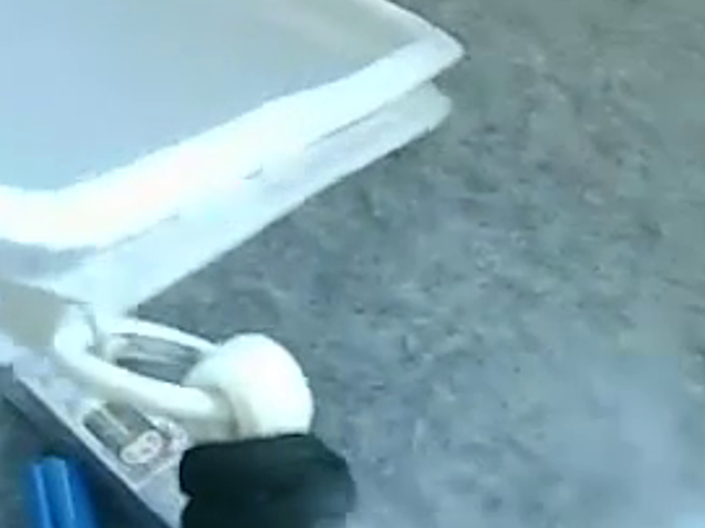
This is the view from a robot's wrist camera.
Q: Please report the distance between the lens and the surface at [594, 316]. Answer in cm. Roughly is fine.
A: I'd estimate 28 cm.
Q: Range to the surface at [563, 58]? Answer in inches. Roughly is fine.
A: Approximately 14 in.
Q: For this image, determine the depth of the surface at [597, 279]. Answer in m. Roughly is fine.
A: It's roughly 0.29 m from the lens.
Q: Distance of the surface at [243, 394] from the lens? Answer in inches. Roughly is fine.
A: 5 in or so.
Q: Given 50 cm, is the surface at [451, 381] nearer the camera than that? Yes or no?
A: yes
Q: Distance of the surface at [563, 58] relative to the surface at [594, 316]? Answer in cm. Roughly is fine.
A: Roughly 10 cm.
